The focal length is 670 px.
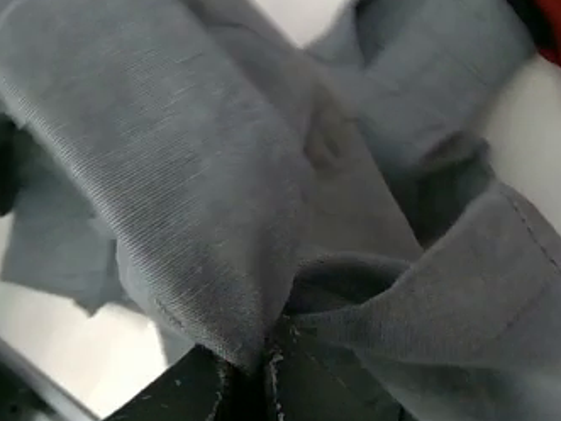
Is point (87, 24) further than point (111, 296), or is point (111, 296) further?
point (111, 296)

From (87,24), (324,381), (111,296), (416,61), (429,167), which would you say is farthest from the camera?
(111,296)

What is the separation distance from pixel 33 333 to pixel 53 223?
0.077m

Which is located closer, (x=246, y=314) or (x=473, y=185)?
(x=246, y=314)

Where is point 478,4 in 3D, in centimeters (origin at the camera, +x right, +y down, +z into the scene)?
(10.4, -10.8, 35.0)

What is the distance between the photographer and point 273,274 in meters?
0.115

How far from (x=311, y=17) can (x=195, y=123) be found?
0.318 m

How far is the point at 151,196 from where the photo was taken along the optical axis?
10.7cm

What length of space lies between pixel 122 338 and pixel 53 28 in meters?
0.330

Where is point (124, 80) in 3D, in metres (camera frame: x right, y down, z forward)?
(-0.027, -0.022, 0.115)

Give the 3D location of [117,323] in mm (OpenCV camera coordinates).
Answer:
(-105, 73, 425)

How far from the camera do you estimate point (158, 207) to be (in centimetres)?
10.7

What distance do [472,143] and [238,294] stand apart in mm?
251

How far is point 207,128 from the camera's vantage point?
11.7 centimetres

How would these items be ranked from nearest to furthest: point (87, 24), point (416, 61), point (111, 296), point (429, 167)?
point (87, 24) → point (429, 167) → point (416, 61) → point (111, 296)

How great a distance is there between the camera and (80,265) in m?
0.436

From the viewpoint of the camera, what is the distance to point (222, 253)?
0.108 meters

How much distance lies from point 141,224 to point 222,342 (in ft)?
0.074

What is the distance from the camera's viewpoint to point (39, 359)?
44.6 centimetres

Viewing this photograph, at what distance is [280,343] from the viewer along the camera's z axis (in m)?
0.112

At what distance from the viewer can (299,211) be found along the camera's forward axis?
12.3 cm

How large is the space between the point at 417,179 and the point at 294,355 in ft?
0.757

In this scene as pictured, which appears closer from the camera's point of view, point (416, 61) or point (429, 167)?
point (429, 167)
